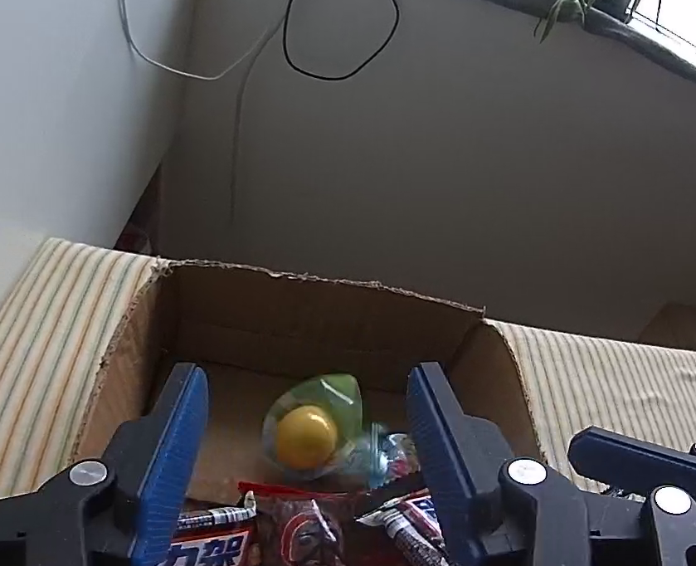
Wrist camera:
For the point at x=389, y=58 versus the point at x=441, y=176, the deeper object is the point at x=441, y=176.
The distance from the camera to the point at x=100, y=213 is 41 centimetres.
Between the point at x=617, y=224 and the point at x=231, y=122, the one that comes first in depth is the point at x=231, y=122.
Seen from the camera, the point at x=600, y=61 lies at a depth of 58 centimetres.
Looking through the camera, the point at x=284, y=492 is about 19 centimetres away.
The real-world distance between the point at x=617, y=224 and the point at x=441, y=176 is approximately 33 centimetres.
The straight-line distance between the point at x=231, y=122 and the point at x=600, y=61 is 51 centimetres.
